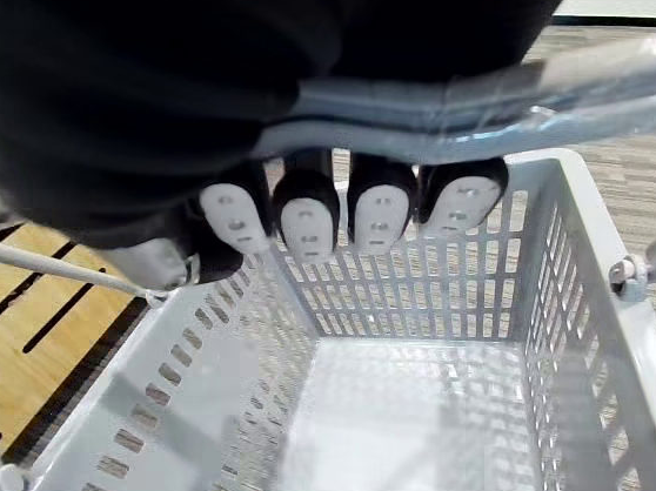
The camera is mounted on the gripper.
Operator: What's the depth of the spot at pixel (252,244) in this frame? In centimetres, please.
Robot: 9.5 centimetres
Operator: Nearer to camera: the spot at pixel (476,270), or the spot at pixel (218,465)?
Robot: the spot at pixel (218,465)
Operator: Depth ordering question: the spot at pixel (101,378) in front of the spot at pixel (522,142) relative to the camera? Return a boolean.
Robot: false
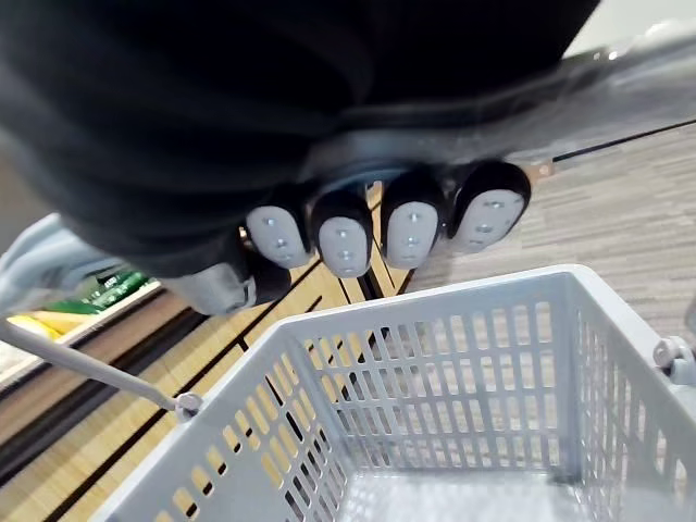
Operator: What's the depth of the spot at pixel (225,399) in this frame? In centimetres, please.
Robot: 23.9 centimetres
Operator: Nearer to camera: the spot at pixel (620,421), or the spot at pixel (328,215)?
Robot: the spot at pixel (328,215)
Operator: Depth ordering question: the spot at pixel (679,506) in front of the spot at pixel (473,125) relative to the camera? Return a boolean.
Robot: false
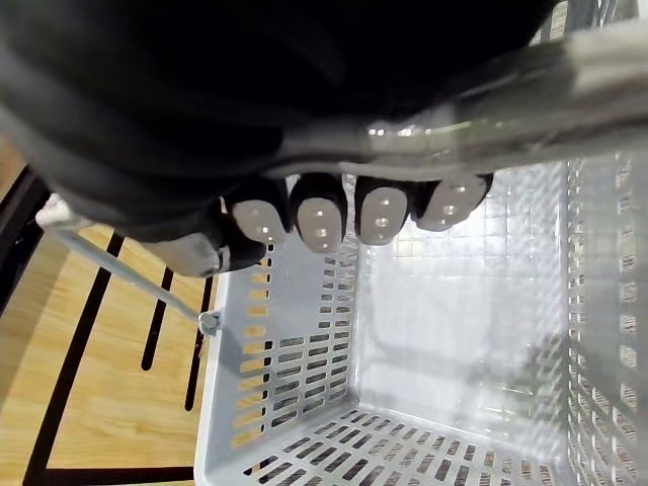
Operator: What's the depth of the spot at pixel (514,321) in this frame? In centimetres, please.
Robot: 27.3 centimetres
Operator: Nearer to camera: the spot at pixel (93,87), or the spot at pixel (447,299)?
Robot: the spot at pixel (93,87)
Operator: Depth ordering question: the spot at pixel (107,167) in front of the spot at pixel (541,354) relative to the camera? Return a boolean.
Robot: true
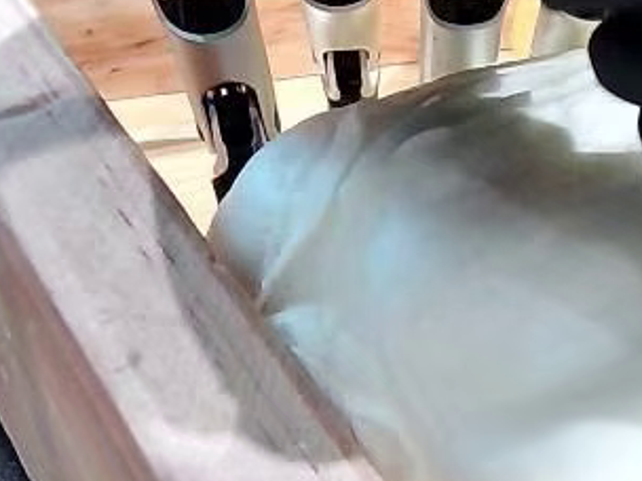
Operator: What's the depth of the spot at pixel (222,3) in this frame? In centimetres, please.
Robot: 11.7 centimetres
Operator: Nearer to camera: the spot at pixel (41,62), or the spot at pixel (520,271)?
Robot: the spot at pixel (520,271)
